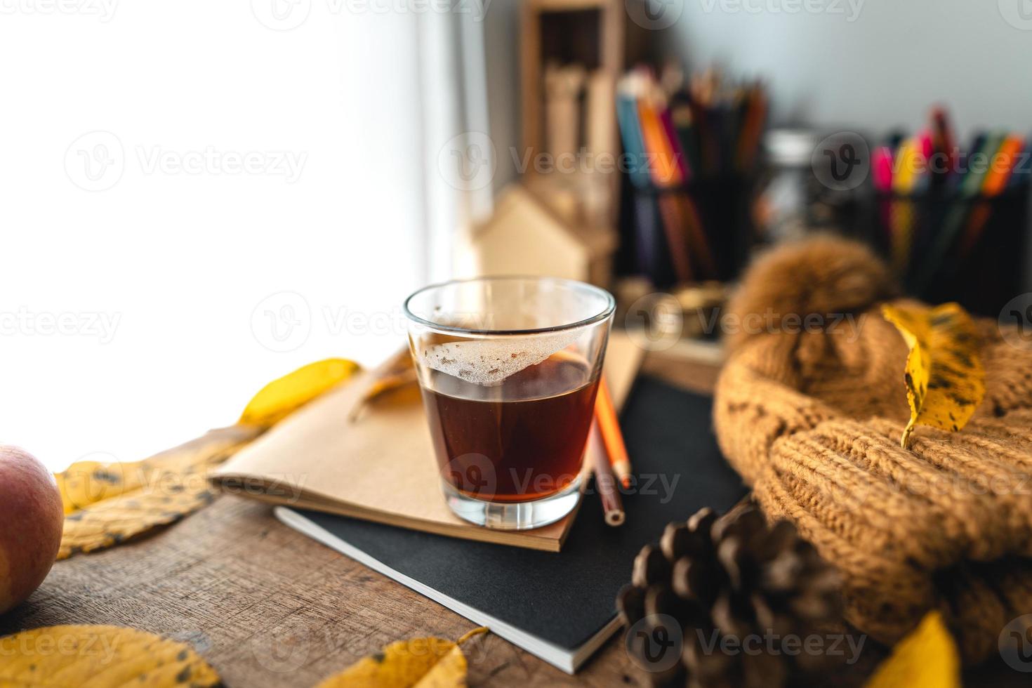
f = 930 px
### Please give distance of the drinking glass of coffee at pixel x=510, y=391 from point x=27, y=260.
a) 21.0 cm
b) 11.8 cm
a

### Please give distance of point x=36, y=526 from the orange pencil at pixel x=612, y=433.
a) 37.7 cm
b) 12.0 cm
c) 21.3 cm
d) 66.8 cm
c

### Please give distance of point x=118, y=93 from point x=389, y=557.
a) 48.9 cm
b) 23.0 cm
c) 15.7 cm
d) 33.5 cm
b

### From where the camera stands, is the orange pencil at pixel x=612, y=433 or the drinking glass of coffee at pixel x=510, y=391 closer?
a) the drinking glass of coffee
b) the orange pencil
a

### Depth to point x=27, y=260, please.
a) 74.2 cm
b) 289.1 cm
c) 146.4 cm
d) 37.6 cm
d

### Do you think point x=118, y=93 or point x=389, y=557 is closer to the camera?
a) point x=118, y=93
b) point x=389, y=557
b

